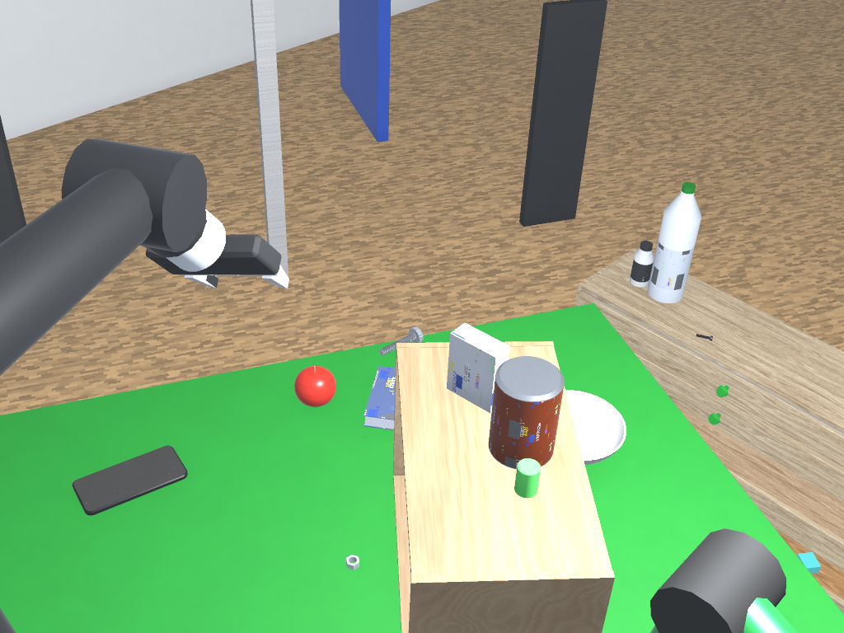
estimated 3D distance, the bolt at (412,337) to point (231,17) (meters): 3.2
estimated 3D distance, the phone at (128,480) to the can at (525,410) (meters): 0.6
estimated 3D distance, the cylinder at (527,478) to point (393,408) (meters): 0.5
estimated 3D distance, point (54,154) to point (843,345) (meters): 2.9
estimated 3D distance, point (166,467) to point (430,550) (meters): 0.5
